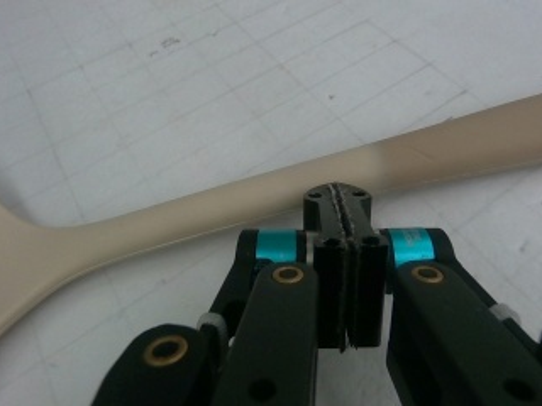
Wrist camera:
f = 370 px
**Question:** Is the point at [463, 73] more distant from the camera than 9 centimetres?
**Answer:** yes

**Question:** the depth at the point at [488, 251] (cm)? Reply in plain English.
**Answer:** The point at [488, 251] sits 10.4 centimetres from the camera.

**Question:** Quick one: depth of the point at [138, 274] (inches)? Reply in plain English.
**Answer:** The distance between the lens and the point at [138, 274] is 4.5 inches.

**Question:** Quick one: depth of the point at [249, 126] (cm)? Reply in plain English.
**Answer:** Seen from the camera, the point at [249, 126] lies at a depth of 14.1 centimetres.

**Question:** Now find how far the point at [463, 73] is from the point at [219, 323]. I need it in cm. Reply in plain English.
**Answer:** distance from the point at [219, 323] to the point at [463, 73] is roughly 13.5 centimetres

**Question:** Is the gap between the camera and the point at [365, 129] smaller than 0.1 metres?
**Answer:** no

